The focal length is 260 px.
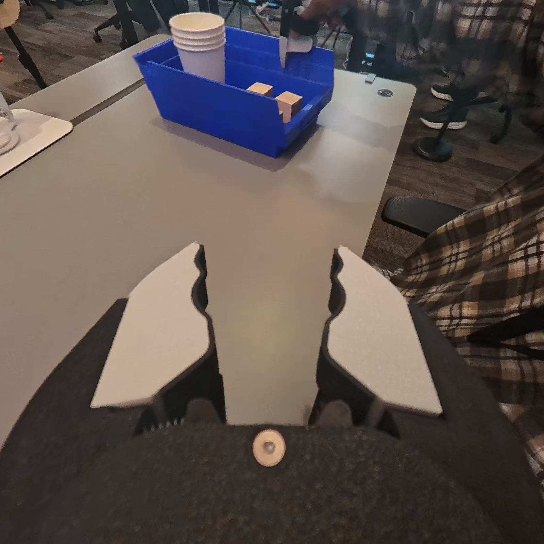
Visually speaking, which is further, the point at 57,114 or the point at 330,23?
the point at 57,114

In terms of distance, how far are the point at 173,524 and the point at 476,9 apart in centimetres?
52.9

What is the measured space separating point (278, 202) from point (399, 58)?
11.74 inches

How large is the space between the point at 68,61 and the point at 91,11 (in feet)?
4.76

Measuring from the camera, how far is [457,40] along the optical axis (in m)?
0.34

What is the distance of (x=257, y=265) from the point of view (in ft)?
1.10

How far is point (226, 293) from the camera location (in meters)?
0.31

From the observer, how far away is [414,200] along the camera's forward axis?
1.566 feet

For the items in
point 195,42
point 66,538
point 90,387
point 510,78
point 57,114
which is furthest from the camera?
point 57,114

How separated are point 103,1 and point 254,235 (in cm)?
496.3

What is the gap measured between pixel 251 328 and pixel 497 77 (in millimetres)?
453

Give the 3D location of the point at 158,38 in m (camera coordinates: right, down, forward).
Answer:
(-0.330, -0.676, 0.748)

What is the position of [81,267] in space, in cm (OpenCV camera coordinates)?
(-23.8, -0.6, 32.9)

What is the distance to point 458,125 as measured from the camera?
1.87 meters

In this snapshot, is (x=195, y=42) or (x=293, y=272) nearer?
(x=293, y=272)

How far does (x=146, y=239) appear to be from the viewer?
0.35 metres

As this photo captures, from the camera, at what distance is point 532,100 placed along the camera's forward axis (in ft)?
1.06

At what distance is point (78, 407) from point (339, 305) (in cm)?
7.9

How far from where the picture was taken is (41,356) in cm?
27.1

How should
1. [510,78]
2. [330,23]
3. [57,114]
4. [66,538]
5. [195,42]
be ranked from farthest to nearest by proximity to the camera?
[57,114] → [330,23] → [195,42] → [510,78] → [66,538]

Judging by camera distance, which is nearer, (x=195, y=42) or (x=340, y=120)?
(x=195, y=42)

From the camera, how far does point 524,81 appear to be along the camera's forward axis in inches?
12.62

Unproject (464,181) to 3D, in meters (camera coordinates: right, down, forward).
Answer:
(1.152, -0.546, 1.573)
